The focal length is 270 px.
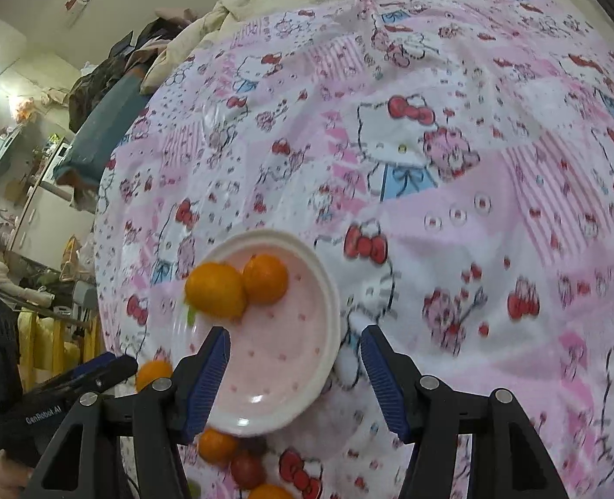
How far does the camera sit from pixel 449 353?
0.167 metres

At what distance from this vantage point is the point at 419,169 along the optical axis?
0.218 m

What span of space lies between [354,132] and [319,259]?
15.2 cm

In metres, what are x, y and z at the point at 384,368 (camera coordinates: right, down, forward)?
(0.027, 0.040, 0.083)

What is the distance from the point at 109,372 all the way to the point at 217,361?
0.425 feet

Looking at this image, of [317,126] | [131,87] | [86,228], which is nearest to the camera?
[317,126]

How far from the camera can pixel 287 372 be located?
0.218 meters

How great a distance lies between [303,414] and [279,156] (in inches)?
10.79

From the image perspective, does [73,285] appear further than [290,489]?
Yes

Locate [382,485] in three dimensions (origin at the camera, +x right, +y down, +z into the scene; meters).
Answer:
(0.057, 0.167, 0.131)

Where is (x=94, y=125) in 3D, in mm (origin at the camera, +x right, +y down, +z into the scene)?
(-482, -297, 424)

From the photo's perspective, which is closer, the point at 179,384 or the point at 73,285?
the point at 179,384

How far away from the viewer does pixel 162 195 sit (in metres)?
0.412

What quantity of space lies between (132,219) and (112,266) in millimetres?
106

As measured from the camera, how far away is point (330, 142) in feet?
0.939

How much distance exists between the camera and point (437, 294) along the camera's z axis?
0.587 ft

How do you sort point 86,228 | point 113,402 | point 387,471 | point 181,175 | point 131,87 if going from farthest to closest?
point 86,228 > point 131,87 > point 181,175 > point 387,471 > point 113,402

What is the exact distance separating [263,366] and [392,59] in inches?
14.92

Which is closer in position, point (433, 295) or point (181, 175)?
point (433, 295)

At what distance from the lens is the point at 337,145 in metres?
0.278

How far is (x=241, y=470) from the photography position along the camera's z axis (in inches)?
6.85

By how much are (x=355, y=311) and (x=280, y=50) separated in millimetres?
508

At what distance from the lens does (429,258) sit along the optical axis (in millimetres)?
187
